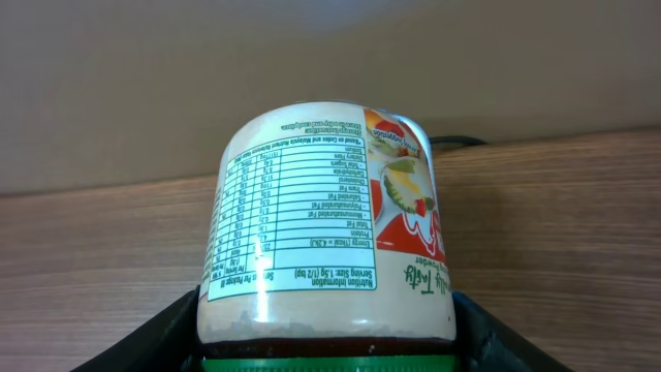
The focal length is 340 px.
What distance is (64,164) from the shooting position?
0.360 metres

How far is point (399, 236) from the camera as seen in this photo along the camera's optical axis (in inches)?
2.94

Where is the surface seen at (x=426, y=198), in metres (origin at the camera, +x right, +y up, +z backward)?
(0.025, -0.003, -0.084)

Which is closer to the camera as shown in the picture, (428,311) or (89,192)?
(428,311)

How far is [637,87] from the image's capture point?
0.213 meters

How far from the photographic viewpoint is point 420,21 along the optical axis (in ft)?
0.634

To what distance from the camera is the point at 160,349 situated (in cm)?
6.7

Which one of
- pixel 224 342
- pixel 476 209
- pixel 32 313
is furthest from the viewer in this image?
pixel 32 313

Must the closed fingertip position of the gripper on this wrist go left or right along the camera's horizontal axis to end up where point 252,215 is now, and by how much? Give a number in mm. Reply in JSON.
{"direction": "left", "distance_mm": 17}

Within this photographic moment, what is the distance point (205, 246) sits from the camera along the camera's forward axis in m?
0.294

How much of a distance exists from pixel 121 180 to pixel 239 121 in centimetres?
19.1

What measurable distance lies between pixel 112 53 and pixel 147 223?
16.6 cm

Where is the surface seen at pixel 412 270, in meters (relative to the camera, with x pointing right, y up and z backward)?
(0.019, -0.018, -0.073)

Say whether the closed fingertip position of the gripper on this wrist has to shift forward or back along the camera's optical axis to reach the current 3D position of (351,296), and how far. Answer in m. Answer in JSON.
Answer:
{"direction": "back", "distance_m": 0.028}

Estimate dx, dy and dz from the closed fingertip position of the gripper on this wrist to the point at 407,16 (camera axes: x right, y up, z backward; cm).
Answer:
(4.6, 13.2, -9.6)

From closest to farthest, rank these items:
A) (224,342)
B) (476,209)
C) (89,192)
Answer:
(224,342)
(476,209)
(89,192)

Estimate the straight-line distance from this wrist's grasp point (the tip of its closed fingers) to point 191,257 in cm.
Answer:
23.1

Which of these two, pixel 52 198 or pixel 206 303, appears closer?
pixel 206 303

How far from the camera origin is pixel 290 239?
0.235 feet

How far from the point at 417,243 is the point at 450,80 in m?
0.181

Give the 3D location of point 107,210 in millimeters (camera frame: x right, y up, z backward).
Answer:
(-239, -27, -362)

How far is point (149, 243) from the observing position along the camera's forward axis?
1.037ft

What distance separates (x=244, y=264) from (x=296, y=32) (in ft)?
0.574

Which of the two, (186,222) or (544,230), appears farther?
(186,222)

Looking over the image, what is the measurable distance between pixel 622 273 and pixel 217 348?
232 millimetres

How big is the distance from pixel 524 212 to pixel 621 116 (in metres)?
0.097

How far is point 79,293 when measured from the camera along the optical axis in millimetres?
305
